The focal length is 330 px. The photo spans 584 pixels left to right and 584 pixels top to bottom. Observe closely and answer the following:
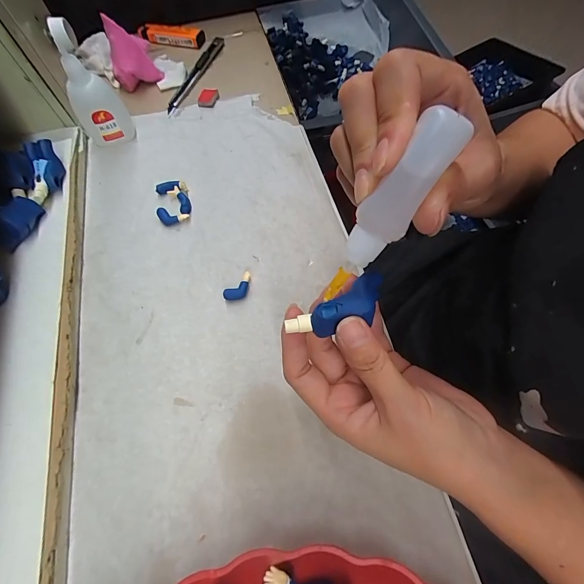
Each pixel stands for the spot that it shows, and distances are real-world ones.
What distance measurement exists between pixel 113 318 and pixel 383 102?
0.785 ft

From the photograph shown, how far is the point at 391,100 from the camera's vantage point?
0.13 metres

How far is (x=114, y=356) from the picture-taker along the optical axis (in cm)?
24.6

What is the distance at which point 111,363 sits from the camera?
24.4 cm

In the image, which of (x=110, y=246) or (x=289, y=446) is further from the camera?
(x=110, y=246)

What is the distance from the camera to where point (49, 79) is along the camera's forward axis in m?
0.30

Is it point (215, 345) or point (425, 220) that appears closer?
point (425, 220)

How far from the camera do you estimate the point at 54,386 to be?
220 mm

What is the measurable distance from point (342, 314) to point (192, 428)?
137mm

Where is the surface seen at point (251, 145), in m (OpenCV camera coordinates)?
(-0.041, -0.148, 0.334)

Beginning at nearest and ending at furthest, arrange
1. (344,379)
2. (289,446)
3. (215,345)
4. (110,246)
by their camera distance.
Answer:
1. (344,379)
2. (289,446)
3. (215,345)
4. (110,246)

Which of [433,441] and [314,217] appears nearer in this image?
[433,441]

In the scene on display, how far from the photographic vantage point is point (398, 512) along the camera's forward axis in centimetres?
19.6

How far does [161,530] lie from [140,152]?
0.33m

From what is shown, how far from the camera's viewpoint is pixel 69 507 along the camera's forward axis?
0.20 metres

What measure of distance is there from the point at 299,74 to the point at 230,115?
17.99 inches

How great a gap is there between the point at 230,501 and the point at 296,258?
0.584ft

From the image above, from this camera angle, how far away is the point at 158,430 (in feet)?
0.73

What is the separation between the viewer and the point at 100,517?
0.20 meters

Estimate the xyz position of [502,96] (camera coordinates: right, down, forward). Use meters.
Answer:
(0.742, -0.688, 1.162)

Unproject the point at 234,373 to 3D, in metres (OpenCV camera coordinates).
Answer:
(-0.041, 0.059, 0.237)

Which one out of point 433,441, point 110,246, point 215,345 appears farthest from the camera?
point 110,246

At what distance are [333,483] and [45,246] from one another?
0.28m
